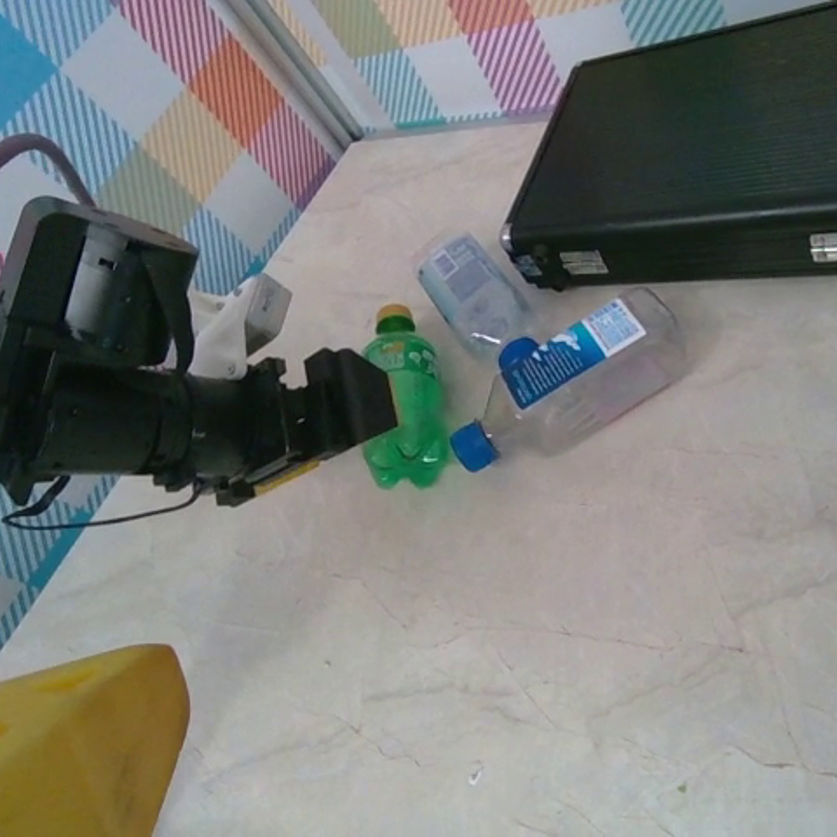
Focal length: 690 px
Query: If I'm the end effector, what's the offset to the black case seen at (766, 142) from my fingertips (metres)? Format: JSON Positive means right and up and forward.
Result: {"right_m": 0.156, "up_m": 0.041, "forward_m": 0.395}
